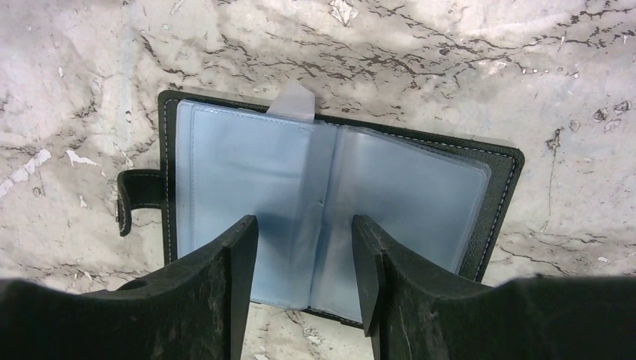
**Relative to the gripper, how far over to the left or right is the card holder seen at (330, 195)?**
Relative to the jaws, the side-to-side position of the card holder seen at (330, 195) is 11 mm to the right.

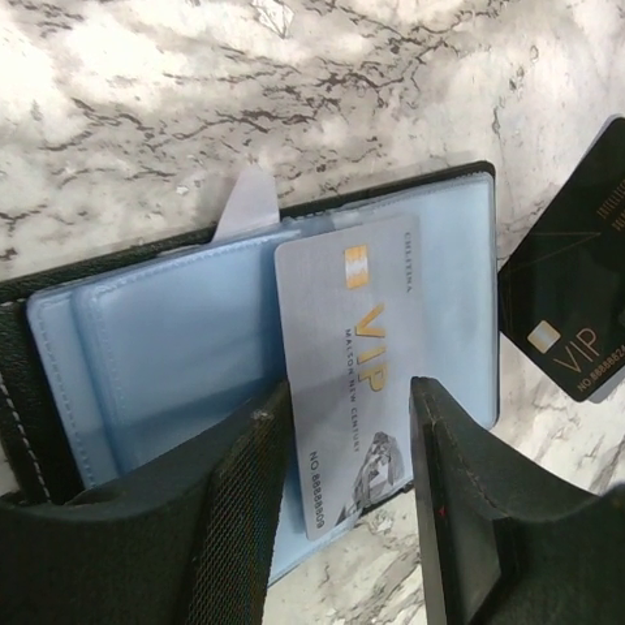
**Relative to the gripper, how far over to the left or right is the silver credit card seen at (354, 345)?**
Relative to the jaws, the side-to-side position of the silver credit card seen at (354, 345) is 1 mm to the right.

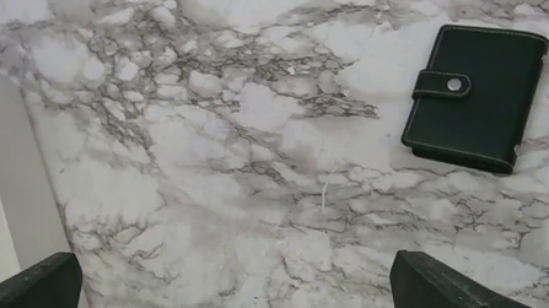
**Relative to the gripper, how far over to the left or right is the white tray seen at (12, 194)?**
Relative to the jaws, the side-to-side position of the white tray seen at (12, 194) is 199 mm to the left.

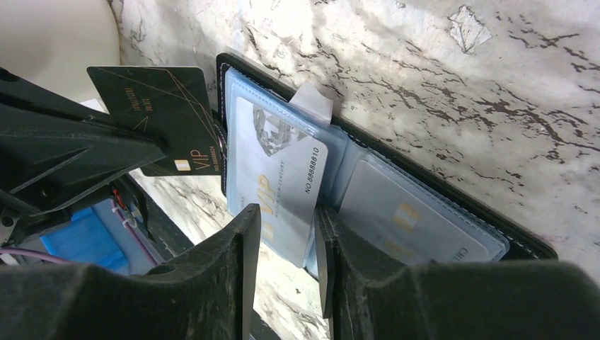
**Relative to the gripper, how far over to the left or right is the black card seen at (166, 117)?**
Relative to the jaws, the side-to-side position of the black card seen at (166, 117) is 67 mm to the left.

